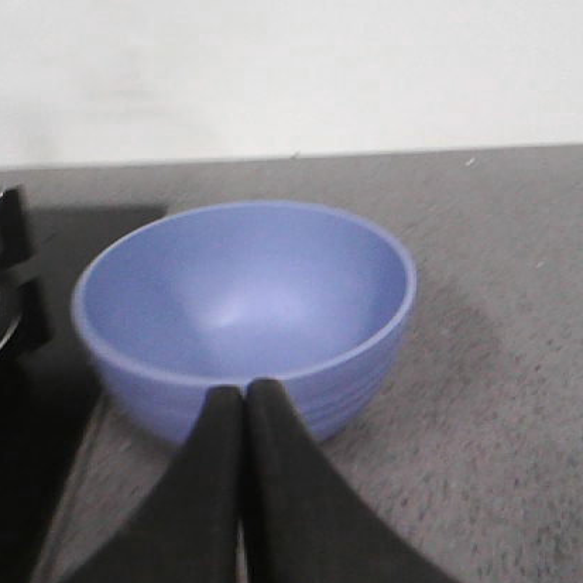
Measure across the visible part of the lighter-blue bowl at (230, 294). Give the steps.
Real span ≈ 13.4 cm
Edge pixels: (75, 324), (407, 318)
Apparent span = √((407 - 75)² + (324 - 318)²) = 332 px
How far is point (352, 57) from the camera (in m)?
0.582
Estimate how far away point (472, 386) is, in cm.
34.1
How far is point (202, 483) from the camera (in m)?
0.082
